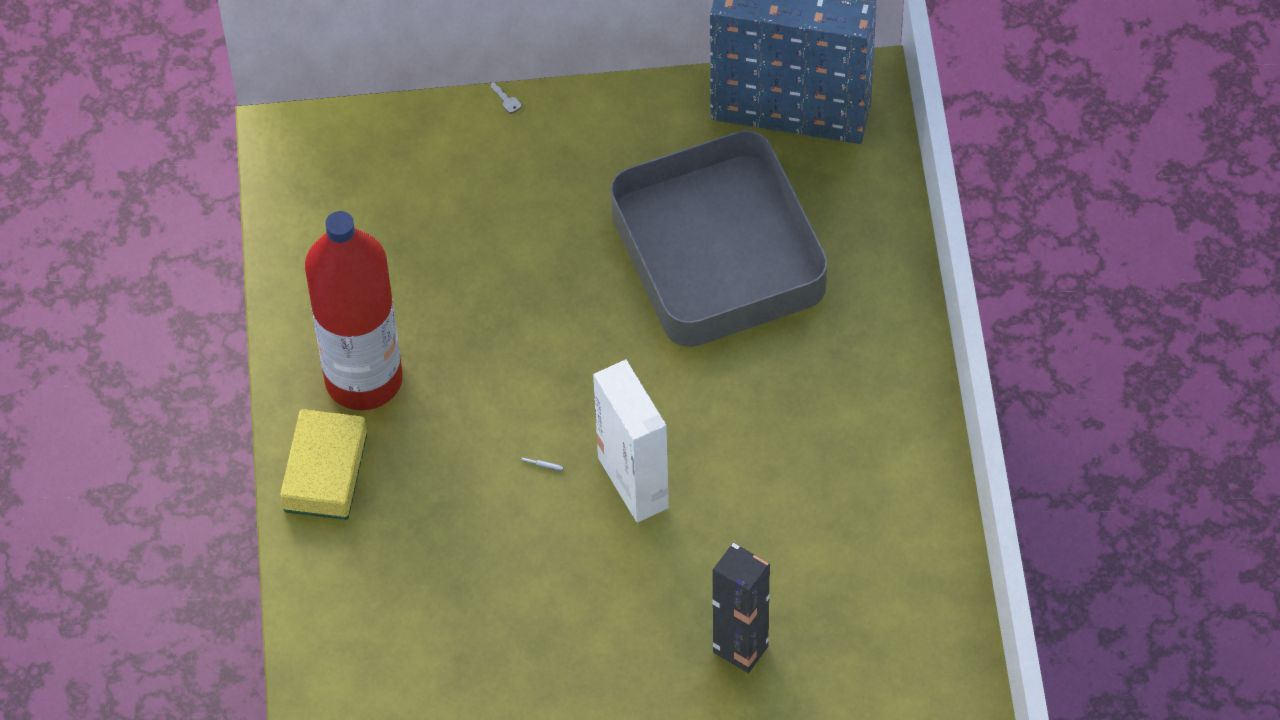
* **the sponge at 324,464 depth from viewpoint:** 4.19 m
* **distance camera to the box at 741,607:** 3.97 m
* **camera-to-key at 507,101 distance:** 4.49 m
